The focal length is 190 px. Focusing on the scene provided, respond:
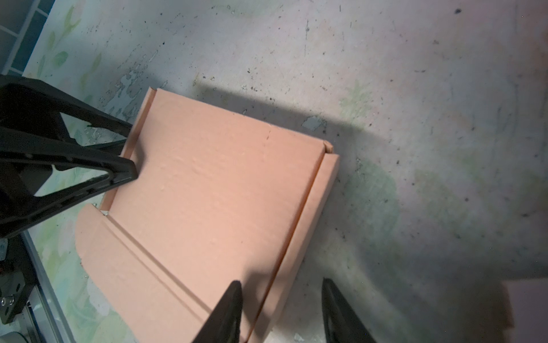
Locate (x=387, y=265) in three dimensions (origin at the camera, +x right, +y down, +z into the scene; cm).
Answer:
(6.5, 4.7, 11.5)

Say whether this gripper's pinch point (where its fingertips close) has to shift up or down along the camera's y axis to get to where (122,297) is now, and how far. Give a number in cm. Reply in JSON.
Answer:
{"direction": "down", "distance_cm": 2.4}

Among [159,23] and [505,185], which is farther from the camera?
[159,23]

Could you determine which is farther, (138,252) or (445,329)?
(138,252)

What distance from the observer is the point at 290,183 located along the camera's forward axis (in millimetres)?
98

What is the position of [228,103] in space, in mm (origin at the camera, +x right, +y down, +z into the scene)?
(-45, -64, 175)

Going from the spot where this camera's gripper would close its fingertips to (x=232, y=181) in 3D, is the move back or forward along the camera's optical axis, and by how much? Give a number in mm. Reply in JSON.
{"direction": "forward", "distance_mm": 19}

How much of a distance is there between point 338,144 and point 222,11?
17.8 centimetres

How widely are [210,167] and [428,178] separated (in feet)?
0.428

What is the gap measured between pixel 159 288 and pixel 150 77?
21.4 centimetres

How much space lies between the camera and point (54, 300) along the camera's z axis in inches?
9.21

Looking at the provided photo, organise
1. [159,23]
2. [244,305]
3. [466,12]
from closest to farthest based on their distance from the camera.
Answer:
[244,305] → [466,12] → [159,23]

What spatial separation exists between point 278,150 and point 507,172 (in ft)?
0.395

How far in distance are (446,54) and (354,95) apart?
0.055 metres

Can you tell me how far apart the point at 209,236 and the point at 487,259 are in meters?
0.149

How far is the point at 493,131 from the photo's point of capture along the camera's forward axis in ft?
0.346

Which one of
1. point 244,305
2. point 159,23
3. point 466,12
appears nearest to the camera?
point 244,305

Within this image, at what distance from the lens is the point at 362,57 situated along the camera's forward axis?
13.7 cm

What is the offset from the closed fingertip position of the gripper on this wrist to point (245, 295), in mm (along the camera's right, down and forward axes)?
(-16, 4, 3)

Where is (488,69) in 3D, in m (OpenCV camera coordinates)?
(0.120, -0.059, 0.110)

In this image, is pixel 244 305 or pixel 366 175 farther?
pixel 366 175

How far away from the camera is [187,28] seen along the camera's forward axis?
211 millimetres

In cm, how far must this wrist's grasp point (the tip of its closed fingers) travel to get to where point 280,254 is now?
1.6

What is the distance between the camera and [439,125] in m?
0.115

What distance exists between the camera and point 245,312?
0.316 ft

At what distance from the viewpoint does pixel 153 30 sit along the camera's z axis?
0.233 metres

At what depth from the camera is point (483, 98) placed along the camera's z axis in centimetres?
10.9
